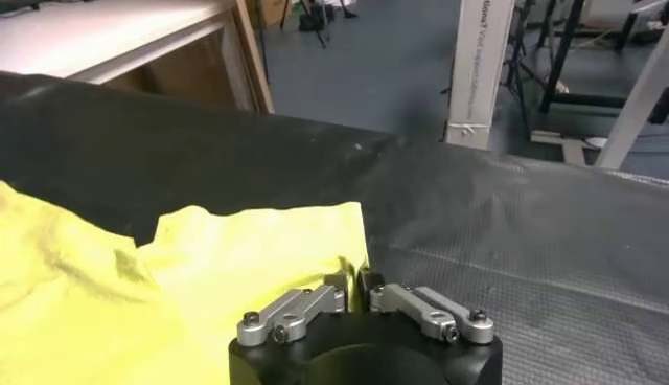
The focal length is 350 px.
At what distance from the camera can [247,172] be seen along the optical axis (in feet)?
1.072

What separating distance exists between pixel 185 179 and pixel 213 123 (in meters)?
0.102

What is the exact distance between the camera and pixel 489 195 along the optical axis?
10.75 inches

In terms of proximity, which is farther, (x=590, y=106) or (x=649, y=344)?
(x=590, y=106)

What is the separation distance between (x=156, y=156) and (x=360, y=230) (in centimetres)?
24.5

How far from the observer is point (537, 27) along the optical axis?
9.184 feet

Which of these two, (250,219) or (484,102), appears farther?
(484,102)

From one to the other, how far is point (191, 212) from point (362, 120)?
1.798 metres

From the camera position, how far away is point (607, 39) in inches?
98.41

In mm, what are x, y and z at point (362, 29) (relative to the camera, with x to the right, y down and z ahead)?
(247, -1586, 3216)

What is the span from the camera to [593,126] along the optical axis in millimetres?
1636

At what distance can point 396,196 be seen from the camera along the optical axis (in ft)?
0.931

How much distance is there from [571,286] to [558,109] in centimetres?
194.0

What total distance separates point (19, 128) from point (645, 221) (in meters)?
0.673

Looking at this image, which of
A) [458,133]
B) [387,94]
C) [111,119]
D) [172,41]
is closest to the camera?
[111,119]

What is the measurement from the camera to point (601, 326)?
0.189 m

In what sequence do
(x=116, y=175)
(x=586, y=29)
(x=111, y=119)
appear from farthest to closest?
(x=586, y=29)
(x=111, y=119)
(x=116, y=175)

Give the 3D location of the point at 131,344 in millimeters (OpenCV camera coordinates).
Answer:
(-122, 87, 203)

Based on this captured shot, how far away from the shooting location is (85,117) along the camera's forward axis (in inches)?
17.73

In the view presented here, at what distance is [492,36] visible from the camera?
797 millimetres

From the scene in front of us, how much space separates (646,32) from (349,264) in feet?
11.067

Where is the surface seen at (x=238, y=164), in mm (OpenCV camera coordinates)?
(-95, -33, 337)

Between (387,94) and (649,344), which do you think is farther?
(387,94)
